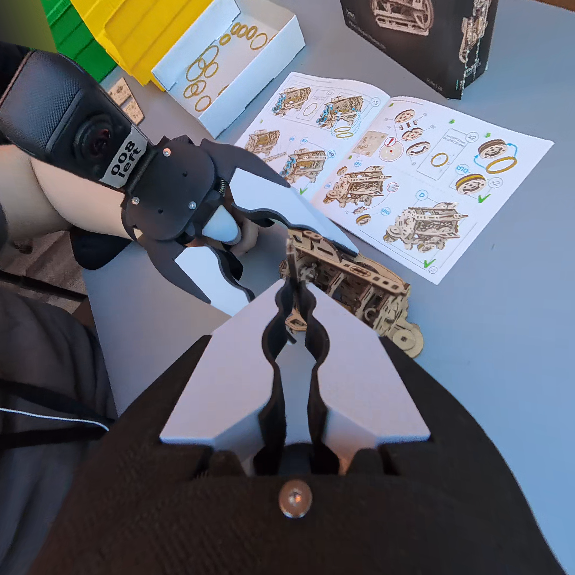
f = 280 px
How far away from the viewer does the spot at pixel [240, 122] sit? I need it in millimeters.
389 millimeters

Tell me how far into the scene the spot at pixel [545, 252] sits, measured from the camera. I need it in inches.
7.6 inches

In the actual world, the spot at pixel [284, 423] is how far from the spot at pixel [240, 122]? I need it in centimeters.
37.4 centimeters

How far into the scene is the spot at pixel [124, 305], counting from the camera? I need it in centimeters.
36.8 centimeters

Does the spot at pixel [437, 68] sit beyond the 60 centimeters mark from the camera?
No

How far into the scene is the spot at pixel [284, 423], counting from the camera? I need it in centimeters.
21.9 centimeters

